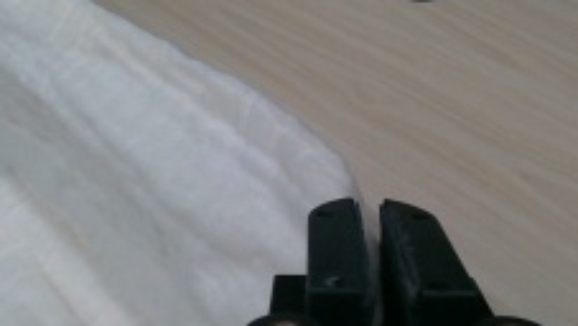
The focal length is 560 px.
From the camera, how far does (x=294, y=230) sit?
122mm

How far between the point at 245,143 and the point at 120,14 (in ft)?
0.654

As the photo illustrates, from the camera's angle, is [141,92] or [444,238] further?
[141,92]

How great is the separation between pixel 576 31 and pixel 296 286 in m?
0.251

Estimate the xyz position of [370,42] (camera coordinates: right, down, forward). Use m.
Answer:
(0.041, -0.060, 0.278)

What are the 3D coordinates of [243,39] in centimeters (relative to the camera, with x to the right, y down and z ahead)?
(-2.3, -6.2, 28.6)

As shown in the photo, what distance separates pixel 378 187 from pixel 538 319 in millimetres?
76

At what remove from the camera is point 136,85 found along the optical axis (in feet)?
0.556

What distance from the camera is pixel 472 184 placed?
0.216 meters

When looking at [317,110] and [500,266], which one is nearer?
[500,266]

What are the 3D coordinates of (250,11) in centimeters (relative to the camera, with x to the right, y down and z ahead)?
(-2.0, -8.0, 30.1)

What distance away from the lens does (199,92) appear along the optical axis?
0.157 metres

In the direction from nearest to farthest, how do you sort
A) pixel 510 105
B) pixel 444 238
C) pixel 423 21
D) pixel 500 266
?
1. pixel 444 238
2. pixel 500 266
3. pixel 510 105
4. pixel 423 21

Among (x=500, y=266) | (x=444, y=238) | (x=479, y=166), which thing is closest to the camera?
(x=444, y=238)

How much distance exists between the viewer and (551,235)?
19.8cm

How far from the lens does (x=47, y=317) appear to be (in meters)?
0.193

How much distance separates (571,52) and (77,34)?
21.9 centimetres

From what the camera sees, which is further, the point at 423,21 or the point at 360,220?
the point at 423,21

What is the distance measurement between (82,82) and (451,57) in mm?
170

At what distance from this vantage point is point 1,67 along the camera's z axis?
0.194 m

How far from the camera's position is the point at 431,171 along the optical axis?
22.2 centimetres

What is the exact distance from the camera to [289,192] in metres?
0.127

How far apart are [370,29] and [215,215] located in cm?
17.8
